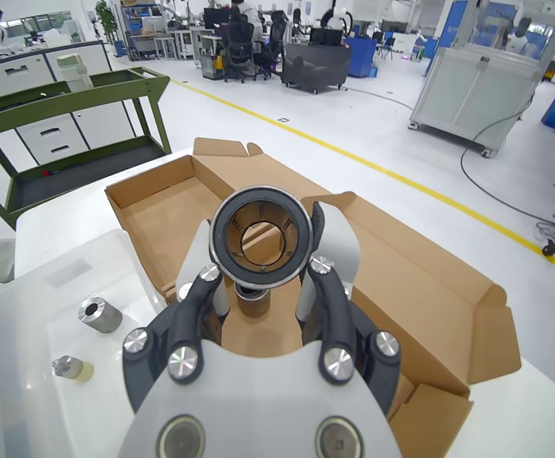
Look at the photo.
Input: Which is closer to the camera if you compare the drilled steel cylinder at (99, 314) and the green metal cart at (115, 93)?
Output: The drilled steel cylinder.
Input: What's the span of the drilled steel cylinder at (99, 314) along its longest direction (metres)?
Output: 0.063 m.
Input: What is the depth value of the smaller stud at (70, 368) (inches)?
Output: 9.4 in.
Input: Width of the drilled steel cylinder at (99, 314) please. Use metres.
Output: 0.043 m.
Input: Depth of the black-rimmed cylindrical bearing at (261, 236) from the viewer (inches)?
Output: 14.0 in.
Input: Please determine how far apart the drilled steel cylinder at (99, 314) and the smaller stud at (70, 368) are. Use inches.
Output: 2.8 in.
